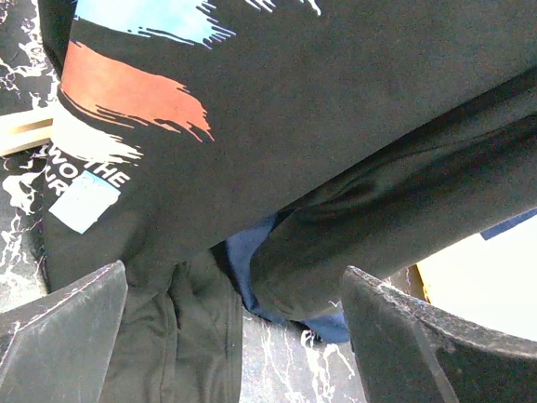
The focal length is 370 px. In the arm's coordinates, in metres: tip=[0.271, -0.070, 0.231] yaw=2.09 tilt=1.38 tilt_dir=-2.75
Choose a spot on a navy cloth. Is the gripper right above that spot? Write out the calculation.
Navy cloth: at (243, 244)
Where the gripper would land: (98, 343)
Error right in the image ≈ 0.116 m
Error up in the image ≈ 0.102 m
Image right, in the arm's axes = (cos(yaw), sin(yaw)) = (cos(2.09), sin(2.09)) = (-0.496, 0.868)
Image up, in the arm's axes = (-sin(yaw), cos(yaw)) = (-0.868, -0.496)
Move = error right · image right + error up · image up = 0.116 · (-0.496, 0.868) + 0.102 · (-0.868, -0.496) = (-0.146, 0.050) m
Goal = tip + move = (0.271, -0.070) + (-0.146, 0.050) = (0.125, -0.020) m
Length of the move = √((-0.146)² + 0.050²) = 0.154 m
Lined up (within 0.02 m)? 0.154 ≥ 0.02, so no
